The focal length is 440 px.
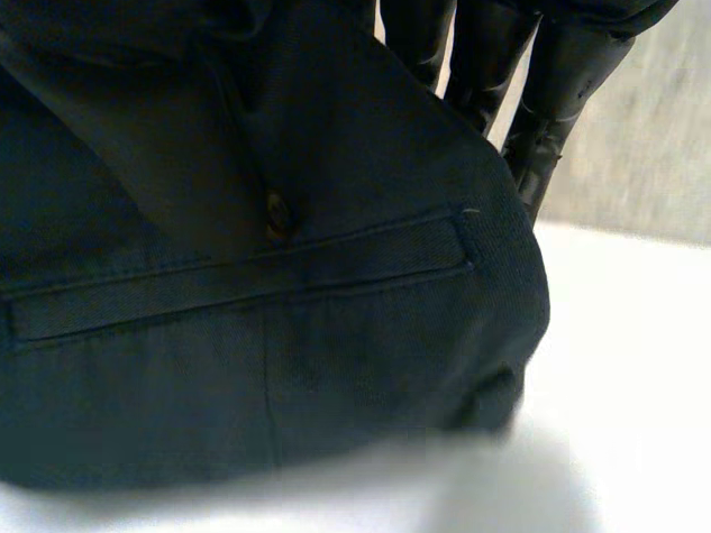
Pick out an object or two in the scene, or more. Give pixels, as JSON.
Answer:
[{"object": "small dull button", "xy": [275, 216]}, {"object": "straight welt pocket", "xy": [240, 284]}]

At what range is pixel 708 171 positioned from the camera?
447 millimetres

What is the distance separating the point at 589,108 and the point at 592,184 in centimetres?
8.5

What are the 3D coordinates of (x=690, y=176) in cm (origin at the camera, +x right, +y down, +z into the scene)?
(34.6, -9.3, 45.6)

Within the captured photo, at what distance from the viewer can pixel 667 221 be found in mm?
477

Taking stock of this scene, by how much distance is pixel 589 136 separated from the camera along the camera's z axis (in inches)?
19.57

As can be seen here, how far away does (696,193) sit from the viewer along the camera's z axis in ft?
1.499

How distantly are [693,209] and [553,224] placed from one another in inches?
5.40

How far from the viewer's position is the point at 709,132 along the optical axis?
1.440ft

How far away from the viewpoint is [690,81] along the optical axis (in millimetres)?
437

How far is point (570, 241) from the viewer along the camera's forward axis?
0.493 meters

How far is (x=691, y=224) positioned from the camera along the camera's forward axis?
0.466m

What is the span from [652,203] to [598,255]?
0.092 metres

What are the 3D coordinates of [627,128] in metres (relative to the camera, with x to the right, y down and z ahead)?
(0.293, -0.149, 0.476)
